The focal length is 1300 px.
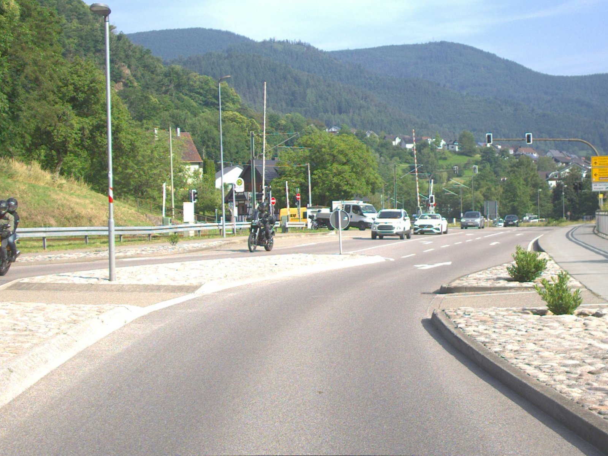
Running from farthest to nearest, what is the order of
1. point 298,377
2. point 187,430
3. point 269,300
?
point 269,300, point 298,377, point 187,430

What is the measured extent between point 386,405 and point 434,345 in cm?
568

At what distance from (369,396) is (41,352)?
12.2 feet

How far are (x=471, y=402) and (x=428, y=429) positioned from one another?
4.44 feet

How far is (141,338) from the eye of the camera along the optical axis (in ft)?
53.9

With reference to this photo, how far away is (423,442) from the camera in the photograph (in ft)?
27.5

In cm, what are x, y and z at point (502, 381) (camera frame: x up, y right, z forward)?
(-136, 177, 1159)

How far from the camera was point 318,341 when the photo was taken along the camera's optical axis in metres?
16.4

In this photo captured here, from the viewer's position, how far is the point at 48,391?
11.0 m

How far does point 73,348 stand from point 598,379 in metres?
5.67

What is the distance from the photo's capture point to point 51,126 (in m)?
75.7

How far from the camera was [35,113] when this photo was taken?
75242 mm

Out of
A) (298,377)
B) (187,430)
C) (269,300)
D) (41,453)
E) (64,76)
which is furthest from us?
(64,76)

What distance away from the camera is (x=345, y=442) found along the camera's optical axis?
27.8 ft

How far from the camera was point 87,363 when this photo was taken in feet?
43.9

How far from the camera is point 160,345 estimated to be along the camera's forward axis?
1540cm

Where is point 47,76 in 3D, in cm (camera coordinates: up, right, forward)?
(874, -1487, 7544)

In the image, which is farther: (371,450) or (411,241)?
(411,241)

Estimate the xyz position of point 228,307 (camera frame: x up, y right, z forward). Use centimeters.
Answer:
(-139, -135, 2312)

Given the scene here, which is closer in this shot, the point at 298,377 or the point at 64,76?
the point at 298,377

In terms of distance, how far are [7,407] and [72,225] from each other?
62514mm

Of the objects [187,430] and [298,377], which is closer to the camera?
[187,430]

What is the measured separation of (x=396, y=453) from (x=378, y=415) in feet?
5.08
